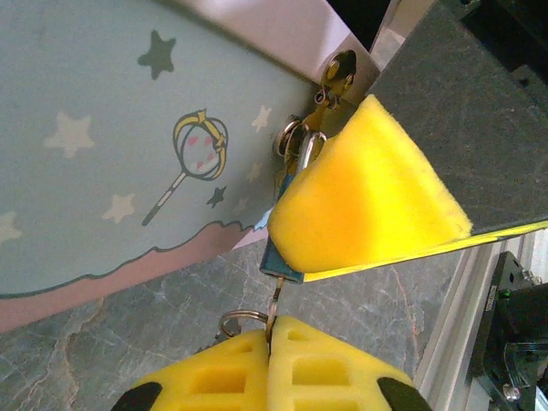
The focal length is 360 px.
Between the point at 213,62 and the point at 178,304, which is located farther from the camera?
the point at 178,304

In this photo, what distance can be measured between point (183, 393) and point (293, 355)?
21 millimetres

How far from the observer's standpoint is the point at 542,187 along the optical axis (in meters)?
0.07

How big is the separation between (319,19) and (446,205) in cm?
4.6

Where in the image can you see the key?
[272, 301]

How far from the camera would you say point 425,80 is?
78 millimetres

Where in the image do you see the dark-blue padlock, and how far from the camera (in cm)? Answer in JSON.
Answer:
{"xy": [279, 262], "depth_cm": 8.4}

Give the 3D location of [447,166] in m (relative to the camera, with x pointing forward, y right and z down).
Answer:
(0.073, 0.035, -0.008)

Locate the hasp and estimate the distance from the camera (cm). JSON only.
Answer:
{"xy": [342, 70], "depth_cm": 9.3}

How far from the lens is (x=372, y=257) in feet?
0.24

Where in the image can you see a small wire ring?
[235, 321]

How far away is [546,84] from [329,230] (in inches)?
2.25

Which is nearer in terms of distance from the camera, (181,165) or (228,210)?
(181,165)

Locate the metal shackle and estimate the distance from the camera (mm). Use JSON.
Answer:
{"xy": [305, 149], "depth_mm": 93}

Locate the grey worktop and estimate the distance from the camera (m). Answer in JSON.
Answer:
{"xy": [161, 297], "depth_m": 0.178}

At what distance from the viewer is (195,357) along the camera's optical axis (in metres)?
0.07

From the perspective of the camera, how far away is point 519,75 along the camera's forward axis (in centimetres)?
7.9

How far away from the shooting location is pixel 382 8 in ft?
0.40

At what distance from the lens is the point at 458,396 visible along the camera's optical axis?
0.28 meters

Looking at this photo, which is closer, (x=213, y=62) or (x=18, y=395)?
(x=213, y=62)

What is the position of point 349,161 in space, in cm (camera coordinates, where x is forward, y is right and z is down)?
(7.4, 1.6, -0.9)

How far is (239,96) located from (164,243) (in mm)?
37

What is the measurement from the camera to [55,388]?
0.451 ft
